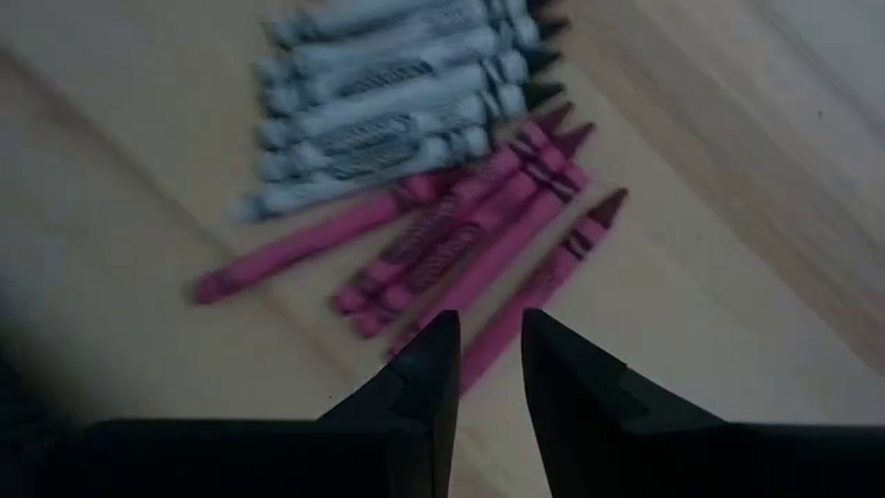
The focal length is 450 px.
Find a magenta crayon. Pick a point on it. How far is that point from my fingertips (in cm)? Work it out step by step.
Where the fingertips would meet: pixel (490, 327), depth ≈ 10.9 cm
Magenta crayon: pixel (419, 191), depth ≈ 13.1 cm
Forward = object depth − fingertip depth = 13.1 − 10.9 = 2.2 cm
Right of the fingertips ≈ -1.8 cm
Down from the fingertips ≈ -3.6 cm
Straight-line distance = √(forward² + right² + down²) = √(2.2² + (-1.8)² + (-3.6)²) = 4.6 cm
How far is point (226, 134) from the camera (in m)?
0.139
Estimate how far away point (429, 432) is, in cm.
6.1
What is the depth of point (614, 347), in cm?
13.7
